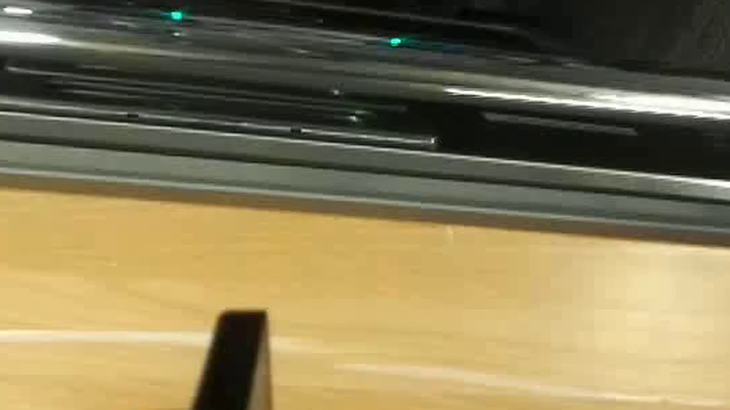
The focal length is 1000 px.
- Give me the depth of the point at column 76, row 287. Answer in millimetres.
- Roughly 382 millimetres.
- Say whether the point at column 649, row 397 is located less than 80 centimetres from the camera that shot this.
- Yes.
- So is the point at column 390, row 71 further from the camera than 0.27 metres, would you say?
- Yes.
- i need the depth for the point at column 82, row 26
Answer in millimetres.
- Roughly 380 millimetres.
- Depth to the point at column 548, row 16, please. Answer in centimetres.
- Roughly 136.7 centimetres.
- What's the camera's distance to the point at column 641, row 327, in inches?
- Roughly 16.6 inches.
